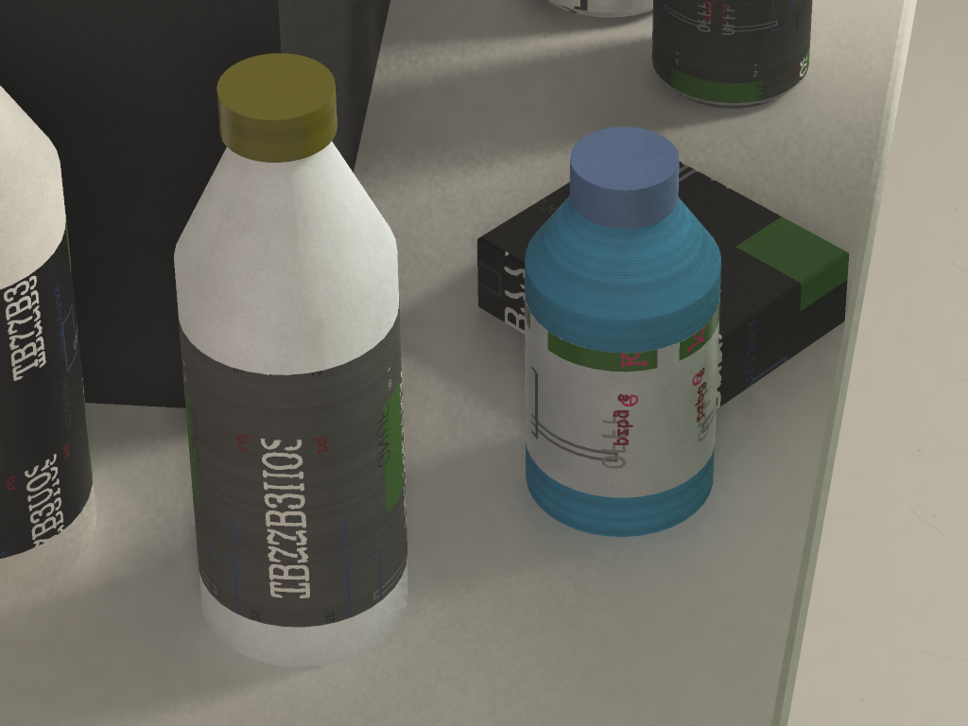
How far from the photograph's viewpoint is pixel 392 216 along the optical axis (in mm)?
1166

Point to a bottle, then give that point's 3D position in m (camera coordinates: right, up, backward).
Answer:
[292, 380], at (-0.050, -0.005, -0.939)

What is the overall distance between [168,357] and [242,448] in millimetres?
129

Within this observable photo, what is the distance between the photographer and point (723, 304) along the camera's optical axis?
1083mm

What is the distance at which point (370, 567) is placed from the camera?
99.0 cm

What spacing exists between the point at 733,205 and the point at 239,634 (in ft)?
0.737

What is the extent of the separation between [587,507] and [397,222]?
0.162m

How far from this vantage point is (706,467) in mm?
1047

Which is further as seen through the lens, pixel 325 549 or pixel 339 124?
pixel 339 124

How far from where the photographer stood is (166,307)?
1.068 meters

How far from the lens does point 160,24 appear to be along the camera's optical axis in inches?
39.56

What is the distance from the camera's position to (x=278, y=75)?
3.021 ft

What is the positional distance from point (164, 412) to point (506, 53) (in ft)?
0.714

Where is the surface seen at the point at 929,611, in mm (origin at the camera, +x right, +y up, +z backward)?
(268, -149, -2182)

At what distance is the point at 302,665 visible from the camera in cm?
100.3

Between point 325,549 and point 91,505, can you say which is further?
point 91,505

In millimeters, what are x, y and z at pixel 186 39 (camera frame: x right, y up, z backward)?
(-83, 90, -1007)
